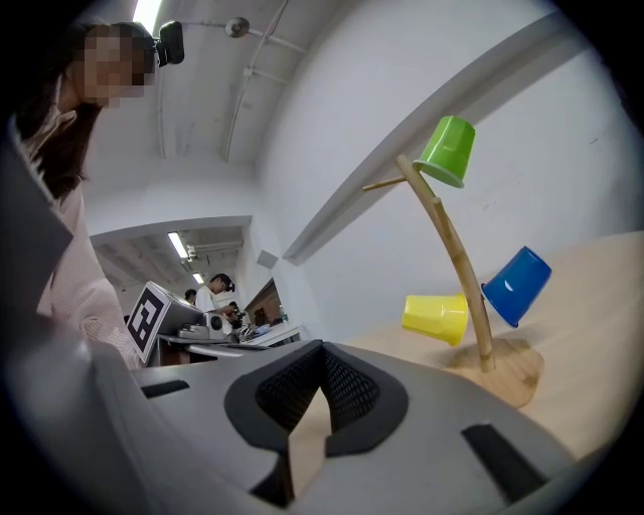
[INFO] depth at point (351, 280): 1.1 m
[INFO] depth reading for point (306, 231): 1.3 m
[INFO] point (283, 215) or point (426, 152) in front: Point (426, 152)
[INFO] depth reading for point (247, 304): 4.3 m
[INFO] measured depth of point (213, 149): 1.7 m
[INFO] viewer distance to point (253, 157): 2.0 m
